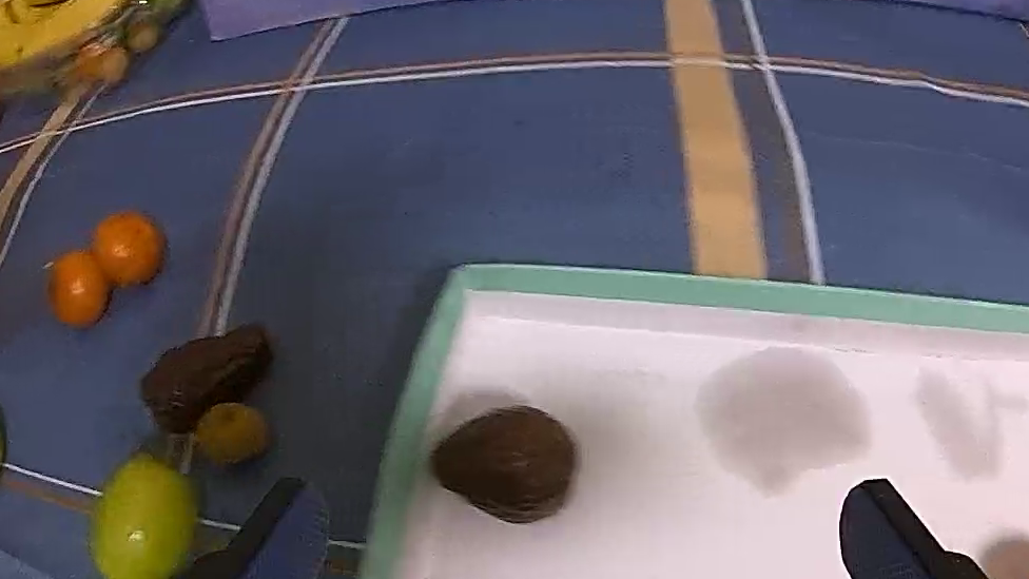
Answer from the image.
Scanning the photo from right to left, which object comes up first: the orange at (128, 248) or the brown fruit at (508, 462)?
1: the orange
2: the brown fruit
2: the brown fruit
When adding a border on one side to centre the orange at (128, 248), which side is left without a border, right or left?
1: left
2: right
2: right
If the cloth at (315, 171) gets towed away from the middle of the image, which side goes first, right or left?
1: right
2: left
2: left
